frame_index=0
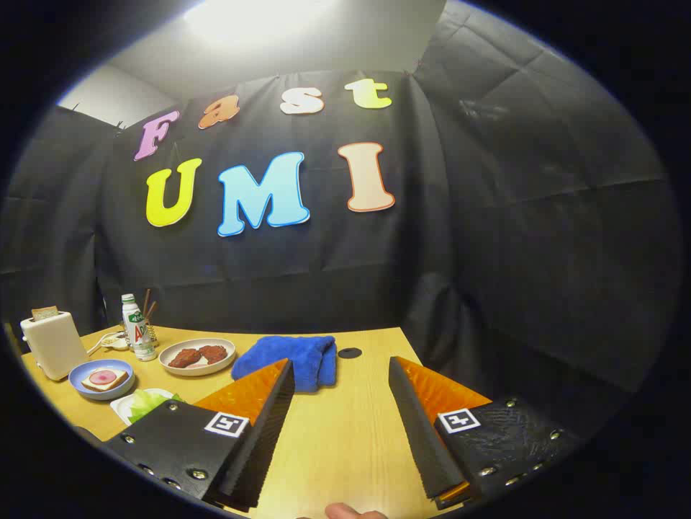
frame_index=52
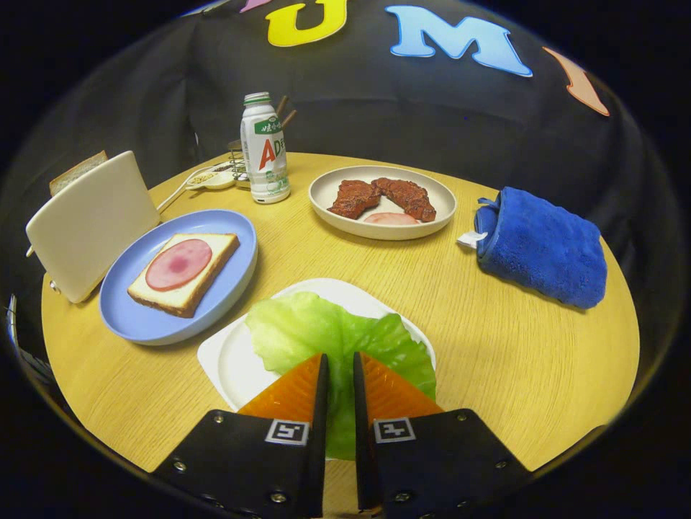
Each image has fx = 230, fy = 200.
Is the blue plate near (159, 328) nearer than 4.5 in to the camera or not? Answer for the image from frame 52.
No.

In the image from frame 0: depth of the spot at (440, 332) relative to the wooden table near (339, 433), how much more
By about 20.8 in.

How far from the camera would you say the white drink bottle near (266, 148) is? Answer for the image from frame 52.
10.9 in from the camera.

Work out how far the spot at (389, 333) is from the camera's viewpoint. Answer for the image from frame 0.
Depth: 25.3 in.

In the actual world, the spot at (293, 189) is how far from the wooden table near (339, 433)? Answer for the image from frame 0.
That's roughly 29.9 in.

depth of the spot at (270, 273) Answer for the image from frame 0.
Maybe 28.7 in.

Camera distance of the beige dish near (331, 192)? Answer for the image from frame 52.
13.8 in, roughly.

